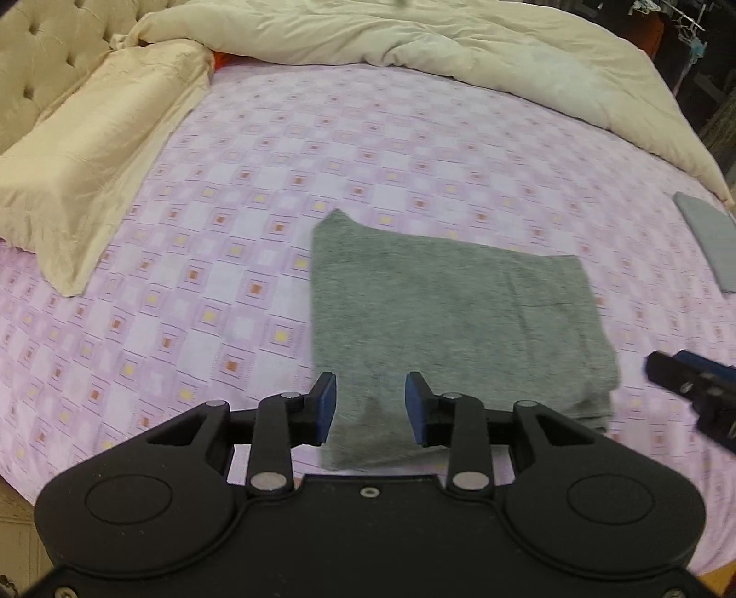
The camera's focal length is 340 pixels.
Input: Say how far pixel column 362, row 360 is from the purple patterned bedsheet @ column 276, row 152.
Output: 30.0cm.
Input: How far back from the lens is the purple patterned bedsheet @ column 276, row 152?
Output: 39.2cm.
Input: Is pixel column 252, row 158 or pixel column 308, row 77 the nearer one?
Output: Pixel column 252, row 158.
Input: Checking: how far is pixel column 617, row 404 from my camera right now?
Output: 25.7cm.
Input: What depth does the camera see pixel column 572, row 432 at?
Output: 7.7cm.
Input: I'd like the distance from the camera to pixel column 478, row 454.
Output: 7.0cm.
